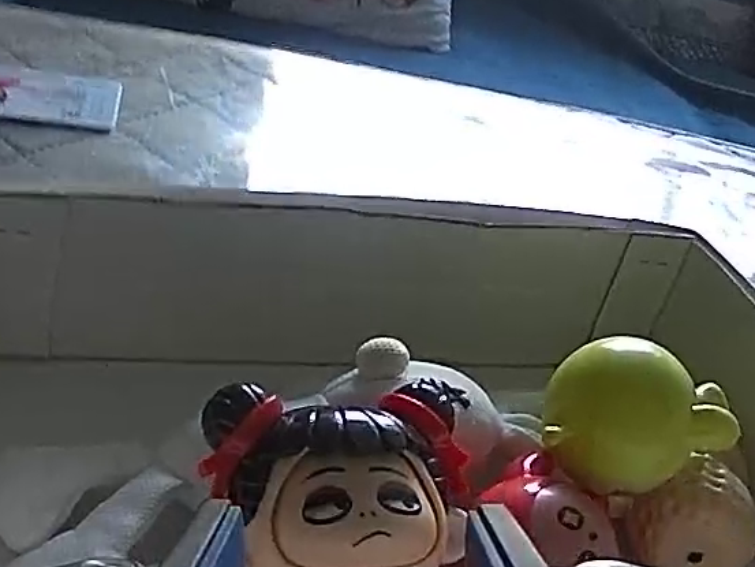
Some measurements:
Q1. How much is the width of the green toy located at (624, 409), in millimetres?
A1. 49 millimetres.

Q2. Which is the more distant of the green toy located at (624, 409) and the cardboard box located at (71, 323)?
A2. The cardboard box.

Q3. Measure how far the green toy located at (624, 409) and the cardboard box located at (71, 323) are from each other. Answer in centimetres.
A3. 18.4 centimetres.

